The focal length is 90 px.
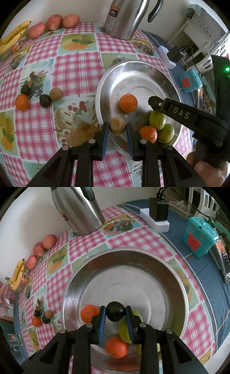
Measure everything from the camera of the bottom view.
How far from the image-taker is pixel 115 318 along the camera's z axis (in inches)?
4.43

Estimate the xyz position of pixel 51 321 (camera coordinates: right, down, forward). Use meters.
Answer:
(-0.181, 0.103, 0.190)

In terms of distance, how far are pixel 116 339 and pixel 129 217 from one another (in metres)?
0.34

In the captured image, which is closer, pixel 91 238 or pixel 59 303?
pixel 59 303

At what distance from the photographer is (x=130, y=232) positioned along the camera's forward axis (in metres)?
0.21

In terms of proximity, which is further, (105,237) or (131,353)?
(105,237)

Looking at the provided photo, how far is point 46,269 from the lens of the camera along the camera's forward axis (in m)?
0.26

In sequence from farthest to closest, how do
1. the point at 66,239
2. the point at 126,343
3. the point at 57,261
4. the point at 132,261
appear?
the point at 66,239
the point at 57,261
the point at 132,261
the point at 126,343

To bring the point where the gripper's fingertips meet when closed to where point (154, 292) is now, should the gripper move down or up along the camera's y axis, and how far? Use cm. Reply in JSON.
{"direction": "up", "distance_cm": 2.4}

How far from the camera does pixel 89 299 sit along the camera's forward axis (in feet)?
0.59

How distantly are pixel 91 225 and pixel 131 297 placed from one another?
0.25m

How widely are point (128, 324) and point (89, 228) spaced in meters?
0.29

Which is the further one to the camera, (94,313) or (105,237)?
(105,237)

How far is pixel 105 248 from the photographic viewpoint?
0.21m

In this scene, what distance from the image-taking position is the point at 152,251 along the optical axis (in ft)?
0.57

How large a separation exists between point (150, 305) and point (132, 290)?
0.04 m

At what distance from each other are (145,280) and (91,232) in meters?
0.24

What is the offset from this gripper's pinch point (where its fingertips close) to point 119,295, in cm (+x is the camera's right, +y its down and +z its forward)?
(0.8, -1.9, 3.8)

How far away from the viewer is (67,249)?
255 millimetres

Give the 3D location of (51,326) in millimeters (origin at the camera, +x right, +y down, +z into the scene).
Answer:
(-184, 119, 186)

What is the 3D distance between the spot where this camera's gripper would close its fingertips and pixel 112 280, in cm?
6.9

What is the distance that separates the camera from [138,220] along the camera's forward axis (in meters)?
0.22

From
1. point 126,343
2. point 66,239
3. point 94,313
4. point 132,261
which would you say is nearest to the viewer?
point 126,343

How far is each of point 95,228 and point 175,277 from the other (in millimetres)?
273

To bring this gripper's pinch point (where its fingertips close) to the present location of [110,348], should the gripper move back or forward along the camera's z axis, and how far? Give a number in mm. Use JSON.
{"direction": "back", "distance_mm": 18}

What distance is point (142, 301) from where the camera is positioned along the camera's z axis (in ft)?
0.50

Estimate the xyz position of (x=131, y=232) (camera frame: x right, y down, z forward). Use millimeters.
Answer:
(45, -145, 206)
